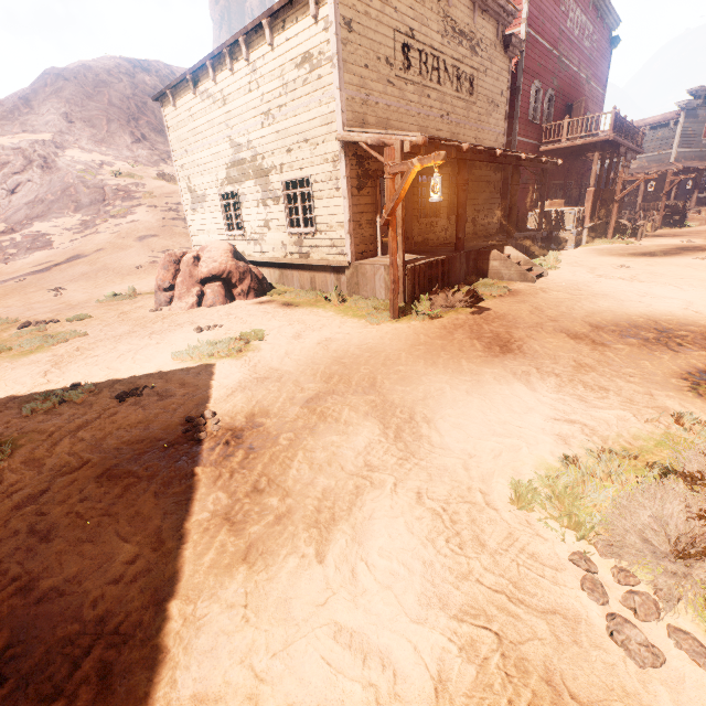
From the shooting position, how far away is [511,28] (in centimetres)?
1502

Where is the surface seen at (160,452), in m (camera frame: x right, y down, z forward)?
(-2.07, 1.08, 3.80)

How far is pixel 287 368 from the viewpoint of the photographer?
573 centimetres

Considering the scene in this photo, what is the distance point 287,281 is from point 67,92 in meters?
50.7

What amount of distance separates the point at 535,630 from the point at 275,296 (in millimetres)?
10508

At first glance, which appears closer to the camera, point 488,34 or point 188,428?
point 188,428

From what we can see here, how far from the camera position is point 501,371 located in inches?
201

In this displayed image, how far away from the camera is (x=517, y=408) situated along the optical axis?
13.6 feet

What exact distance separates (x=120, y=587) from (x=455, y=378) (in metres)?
4.16

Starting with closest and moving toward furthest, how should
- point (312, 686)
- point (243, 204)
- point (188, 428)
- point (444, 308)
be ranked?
1. point (312, 686)
2. point (188, 428)
3. point (444, 308)
4. point (243, 204)

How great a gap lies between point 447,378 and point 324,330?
3318 mm

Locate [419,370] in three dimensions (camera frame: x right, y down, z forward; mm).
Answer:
(1010, 259, 5344)

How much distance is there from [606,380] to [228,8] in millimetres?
107852

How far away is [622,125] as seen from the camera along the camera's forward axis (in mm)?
17656

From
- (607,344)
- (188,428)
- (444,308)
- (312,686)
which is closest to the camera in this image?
(312,686)

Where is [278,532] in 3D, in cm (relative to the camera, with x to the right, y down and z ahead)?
(-58, 139, 273)

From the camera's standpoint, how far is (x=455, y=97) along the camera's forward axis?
39.1 feet

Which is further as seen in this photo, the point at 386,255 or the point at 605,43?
the point at 605,43

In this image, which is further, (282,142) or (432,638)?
(282,142)

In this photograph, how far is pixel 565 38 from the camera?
59.1 feet

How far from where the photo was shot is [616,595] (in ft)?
6.89

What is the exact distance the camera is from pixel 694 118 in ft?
84.3

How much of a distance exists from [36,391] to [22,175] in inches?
1493
